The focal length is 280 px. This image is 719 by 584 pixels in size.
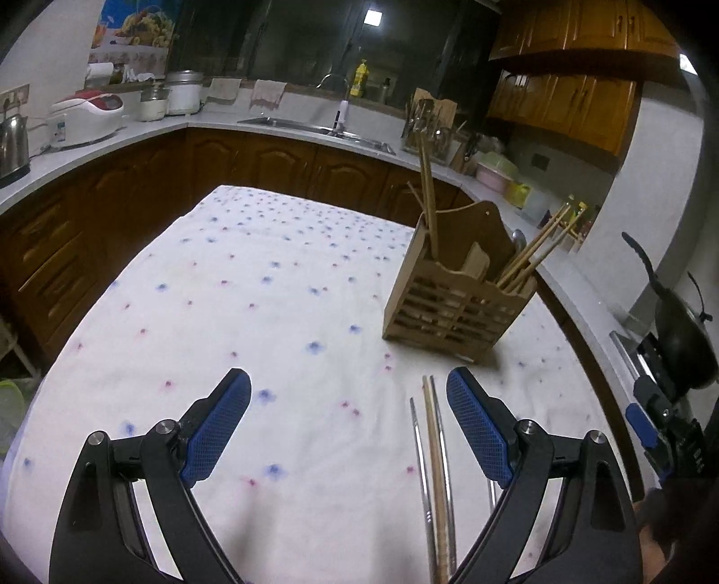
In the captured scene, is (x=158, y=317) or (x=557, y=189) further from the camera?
(x=557, y=189)

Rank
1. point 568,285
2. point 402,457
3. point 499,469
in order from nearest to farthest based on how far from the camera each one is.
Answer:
point 499,469
point 402,457
point 568,285

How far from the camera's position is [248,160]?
1170mm

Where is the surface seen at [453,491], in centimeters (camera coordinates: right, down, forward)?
(9.8, 18.0, 19.4)

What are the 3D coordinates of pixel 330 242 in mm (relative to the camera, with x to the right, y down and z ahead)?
(-27, -90, 468)

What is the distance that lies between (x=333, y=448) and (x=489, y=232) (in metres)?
0.284

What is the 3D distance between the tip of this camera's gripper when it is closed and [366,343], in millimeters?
186

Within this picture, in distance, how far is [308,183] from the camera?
4.095 ft

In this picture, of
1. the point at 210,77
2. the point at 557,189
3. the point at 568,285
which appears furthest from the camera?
the point at 210,77

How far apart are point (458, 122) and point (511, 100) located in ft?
1.506

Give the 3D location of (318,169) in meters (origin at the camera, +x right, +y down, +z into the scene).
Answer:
(-0.131, -0.592, 1.204)

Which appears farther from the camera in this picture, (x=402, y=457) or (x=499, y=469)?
(x=402, y=457)

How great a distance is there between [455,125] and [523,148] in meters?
0.504

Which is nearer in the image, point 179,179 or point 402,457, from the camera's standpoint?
point 402,457

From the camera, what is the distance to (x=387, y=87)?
1402 millimetres

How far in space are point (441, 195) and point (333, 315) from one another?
1.154 meters

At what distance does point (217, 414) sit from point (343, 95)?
5.987 ft

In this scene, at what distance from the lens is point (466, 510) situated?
0.583 feet

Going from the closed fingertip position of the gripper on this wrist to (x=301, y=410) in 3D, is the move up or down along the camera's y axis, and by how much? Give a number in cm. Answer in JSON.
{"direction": "down", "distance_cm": 6.7}

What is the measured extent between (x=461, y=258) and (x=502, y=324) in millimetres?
94

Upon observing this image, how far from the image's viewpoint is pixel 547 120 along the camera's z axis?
0.856m

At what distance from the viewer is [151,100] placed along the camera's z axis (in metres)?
0.893

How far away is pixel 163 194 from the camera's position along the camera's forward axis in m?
1.087

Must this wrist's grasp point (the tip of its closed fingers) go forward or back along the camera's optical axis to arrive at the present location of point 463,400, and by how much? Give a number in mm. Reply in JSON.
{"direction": "back", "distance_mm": 37}

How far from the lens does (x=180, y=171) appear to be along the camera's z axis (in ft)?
3.814

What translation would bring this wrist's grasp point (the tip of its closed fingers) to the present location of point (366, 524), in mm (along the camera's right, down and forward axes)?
(16, 143, 30)

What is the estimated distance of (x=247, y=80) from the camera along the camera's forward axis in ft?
4.289
